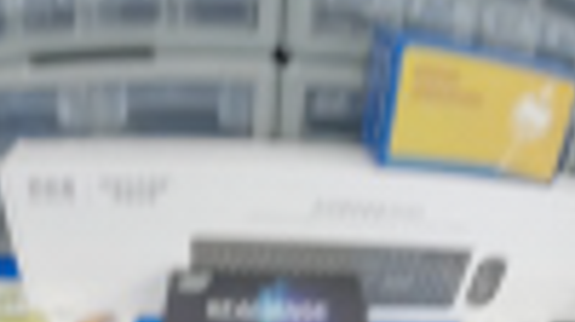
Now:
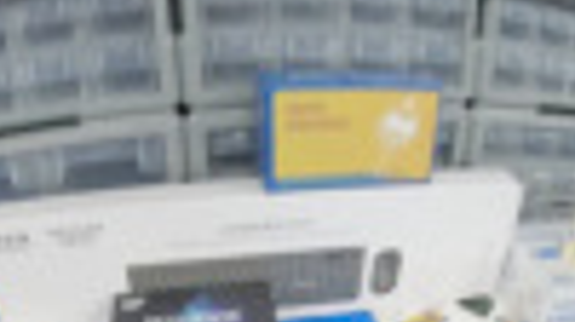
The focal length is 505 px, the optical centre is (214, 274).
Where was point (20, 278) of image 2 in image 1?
[57, 235]
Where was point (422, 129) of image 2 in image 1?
[555, 123]
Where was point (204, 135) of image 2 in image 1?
[302, 90]
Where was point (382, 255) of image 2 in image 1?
[487, 262]
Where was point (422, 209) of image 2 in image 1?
[538, 216]
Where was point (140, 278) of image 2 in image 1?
[206, 253]
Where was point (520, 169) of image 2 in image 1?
out of view
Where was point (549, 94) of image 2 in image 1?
out of view
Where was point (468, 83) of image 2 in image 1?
out of view
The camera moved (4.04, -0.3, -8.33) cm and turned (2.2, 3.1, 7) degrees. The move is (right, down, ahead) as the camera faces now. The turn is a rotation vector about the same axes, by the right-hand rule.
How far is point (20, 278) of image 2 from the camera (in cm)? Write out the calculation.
Match in image 1: (57, 235)
Lens distortion: too large to triangulate
Depth by eye: about 45.7 cm
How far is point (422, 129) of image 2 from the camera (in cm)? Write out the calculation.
Match in image 1: (555, 123)
Lens distortion: too large to triangulate
Depth by eye: about 39.3 cm
